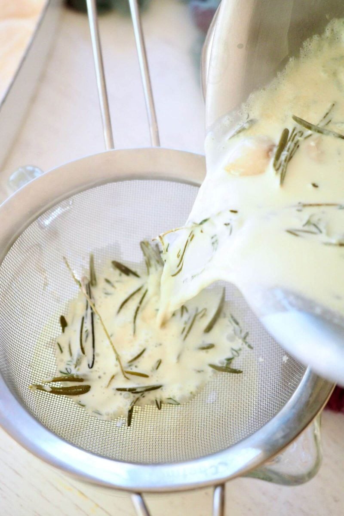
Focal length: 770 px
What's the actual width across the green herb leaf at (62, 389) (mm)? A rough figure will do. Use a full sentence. The true width of the green herb leaf at (62, 389) is 3 mm.
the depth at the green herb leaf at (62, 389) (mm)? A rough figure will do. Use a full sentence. The z-distance from the camera to the green herb leaf at (62, 389) is 339 mm.
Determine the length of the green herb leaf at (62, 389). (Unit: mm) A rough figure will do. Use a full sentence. Physically, the green herb leaf at (62, 389) is about 26 mm in length.
